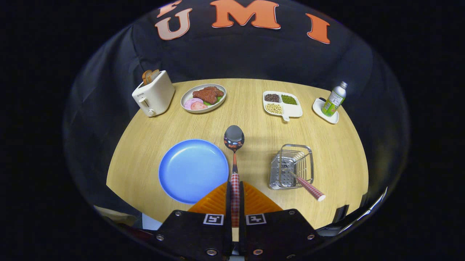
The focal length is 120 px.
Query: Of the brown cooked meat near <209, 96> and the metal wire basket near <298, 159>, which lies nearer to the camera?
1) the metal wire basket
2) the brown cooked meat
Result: 1)
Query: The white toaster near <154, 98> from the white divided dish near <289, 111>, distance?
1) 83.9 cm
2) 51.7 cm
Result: 2)
